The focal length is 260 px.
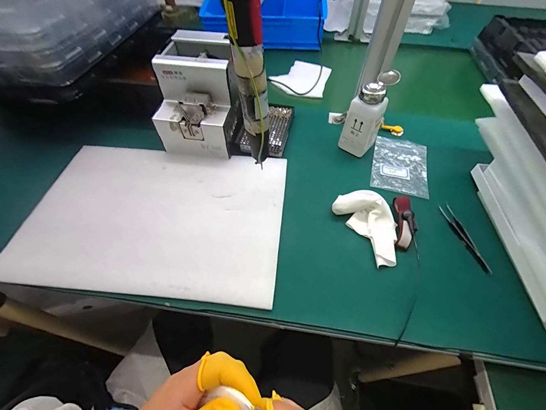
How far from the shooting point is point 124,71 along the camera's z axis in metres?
0.573

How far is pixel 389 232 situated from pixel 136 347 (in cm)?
50.5

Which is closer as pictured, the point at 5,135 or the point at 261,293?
the point at 261,293

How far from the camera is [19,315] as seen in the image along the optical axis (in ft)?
1.424

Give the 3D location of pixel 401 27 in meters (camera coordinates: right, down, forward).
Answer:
(0.195, -0.269, 0.399)

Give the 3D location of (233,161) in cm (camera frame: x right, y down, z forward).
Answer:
(-7.1, -7.8, 47.5)

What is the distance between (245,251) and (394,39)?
401 mm

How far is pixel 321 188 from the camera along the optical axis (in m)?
0.449

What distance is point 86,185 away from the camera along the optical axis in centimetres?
45.2

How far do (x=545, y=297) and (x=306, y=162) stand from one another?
37.1 centimetres

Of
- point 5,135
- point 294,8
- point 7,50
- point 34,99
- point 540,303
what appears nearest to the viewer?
point 540,303

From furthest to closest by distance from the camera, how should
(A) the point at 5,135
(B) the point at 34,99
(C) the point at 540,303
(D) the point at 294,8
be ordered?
(D) the point at 294,8
(A) the point at 5,135
(B) the point at 34,99
(C) the point at 540,303

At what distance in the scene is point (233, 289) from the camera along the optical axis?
0.342m

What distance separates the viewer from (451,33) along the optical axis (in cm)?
79.9

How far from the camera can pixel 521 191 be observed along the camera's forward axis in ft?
1.160

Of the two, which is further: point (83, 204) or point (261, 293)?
point (83, 204)

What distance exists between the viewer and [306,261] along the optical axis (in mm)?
385

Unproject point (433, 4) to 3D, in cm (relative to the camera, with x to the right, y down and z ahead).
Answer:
(46.6, -58.0, 76.2)

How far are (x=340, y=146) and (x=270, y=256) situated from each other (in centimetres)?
26.1

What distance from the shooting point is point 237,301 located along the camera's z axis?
13.14 inches

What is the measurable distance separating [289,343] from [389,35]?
60.7 cm

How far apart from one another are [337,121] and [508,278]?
391 millimetres
